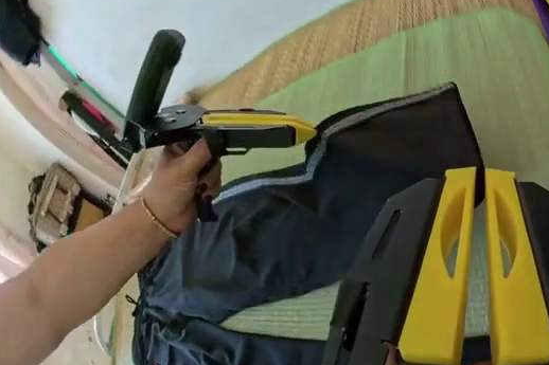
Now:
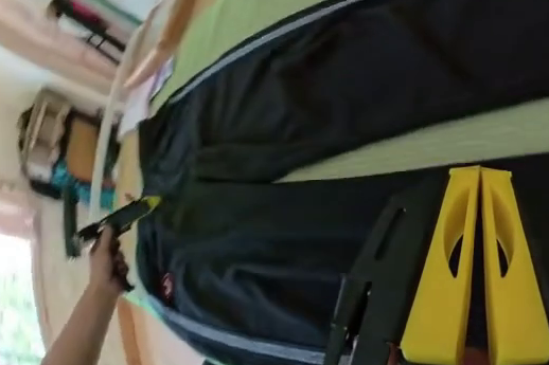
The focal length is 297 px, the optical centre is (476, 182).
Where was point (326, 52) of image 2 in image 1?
[264, 222]
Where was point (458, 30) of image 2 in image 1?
[344, 218]
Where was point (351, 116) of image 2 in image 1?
[275, 283]
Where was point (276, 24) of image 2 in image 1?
[235, 183]
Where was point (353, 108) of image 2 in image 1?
[277, 277]
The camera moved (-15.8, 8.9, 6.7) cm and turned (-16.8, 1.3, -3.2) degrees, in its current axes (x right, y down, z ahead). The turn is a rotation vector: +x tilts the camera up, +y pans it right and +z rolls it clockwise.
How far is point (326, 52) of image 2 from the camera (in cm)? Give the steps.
Match in image 1: (264, 222)
Lens distortion: too large to triangulate
Depth ≈ 32.2 cm
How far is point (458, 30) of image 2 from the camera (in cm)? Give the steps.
Match in image 1: (344, 218)
Lens distortion: too large to triangulate
Depth ≈ 28.4 cm
